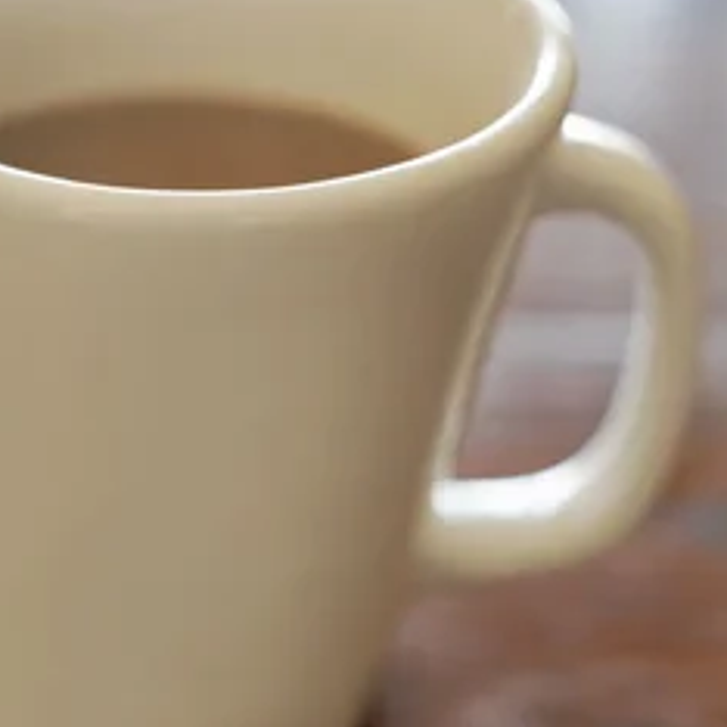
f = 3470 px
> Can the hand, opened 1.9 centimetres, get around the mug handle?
No.
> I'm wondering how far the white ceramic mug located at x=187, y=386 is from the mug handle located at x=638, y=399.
About 7.5 centimetres.
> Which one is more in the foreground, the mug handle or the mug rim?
That would be the mug rim.
